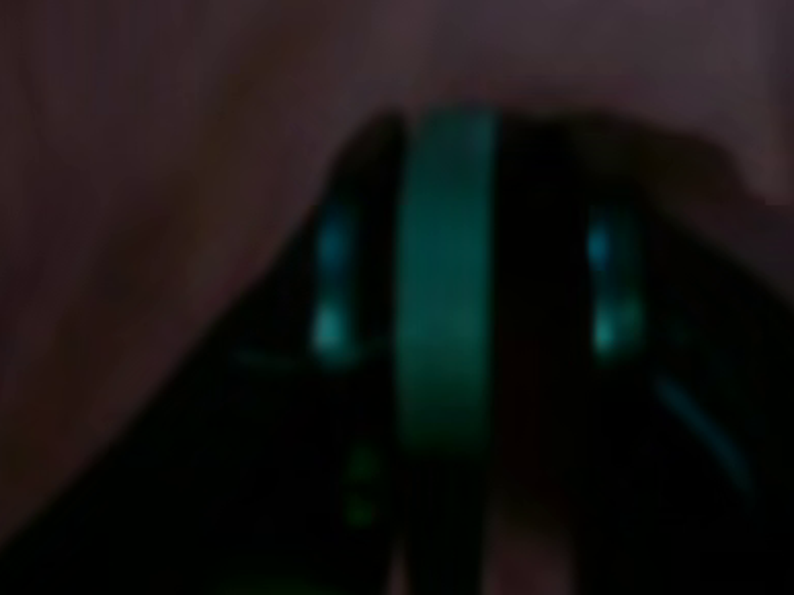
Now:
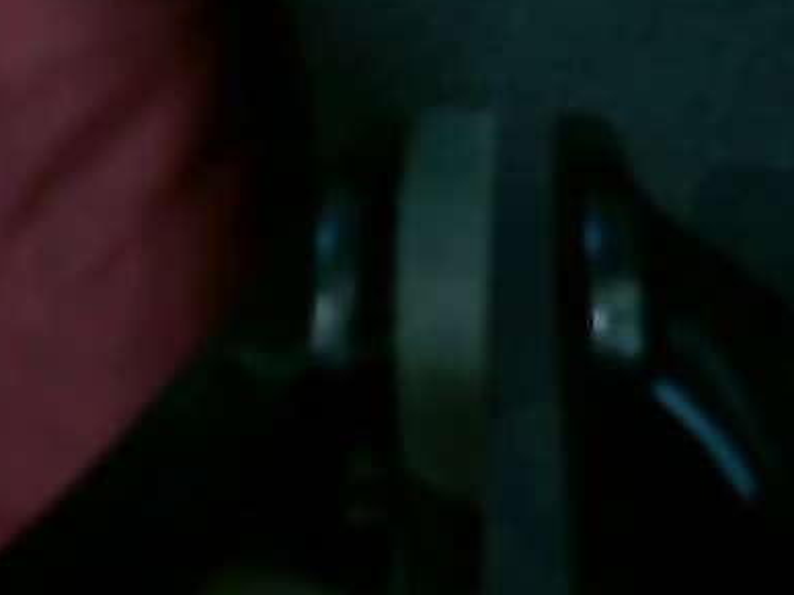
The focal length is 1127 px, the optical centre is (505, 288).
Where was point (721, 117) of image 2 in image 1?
out of view
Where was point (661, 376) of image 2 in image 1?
on the gripper
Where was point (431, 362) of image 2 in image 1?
on the gripper
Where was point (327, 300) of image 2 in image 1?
on the gripper
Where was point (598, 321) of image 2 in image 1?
on the gripper
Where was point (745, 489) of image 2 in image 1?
on the gripper
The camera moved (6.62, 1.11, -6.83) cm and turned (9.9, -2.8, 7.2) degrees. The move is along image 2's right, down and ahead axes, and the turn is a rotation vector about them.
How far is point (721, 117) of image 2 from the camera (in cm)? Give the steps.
In image 1: out of view, so can't triangulate
Estimated depth ≈ 20.5 cm
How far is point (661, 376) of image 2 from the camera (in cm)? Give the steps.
In image 1: it moves with the camera, so can't triangulate
Estimated depth ≈ 7.7 cm
